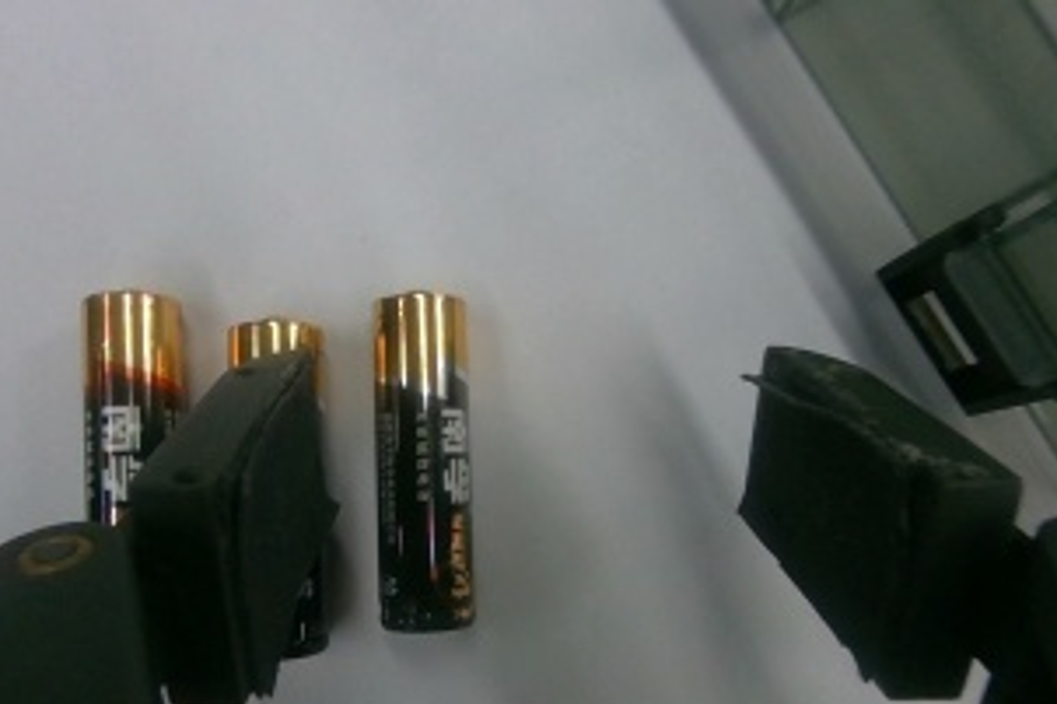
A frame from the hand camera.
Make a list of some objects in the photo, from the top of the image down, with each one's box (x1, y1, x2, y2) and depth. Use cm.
- black and gold battery: [374, 291, 476, 630], 10.9 cm
- black and gold battery: [84, 291, 186, 525], 10.9 cm
- black and gold battery: [228, 319, 329, 658], 11.3 cm

